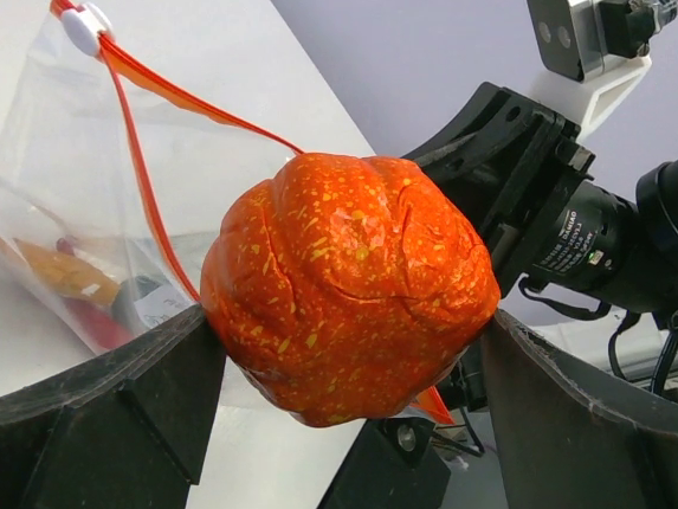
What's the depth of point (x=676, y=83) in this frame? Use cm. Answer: 64.8cm
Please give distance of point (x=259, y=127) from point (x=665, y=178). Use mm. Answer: 475mm
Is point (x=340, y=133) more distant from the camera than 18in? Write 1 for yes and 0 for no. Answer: 1
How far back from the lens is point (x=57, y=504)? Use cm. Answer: 7.2cm
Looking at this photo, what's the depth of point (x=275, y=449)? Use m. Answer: 0.467m
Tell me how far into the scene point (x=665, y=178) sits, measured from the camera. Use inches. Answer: 9.2in
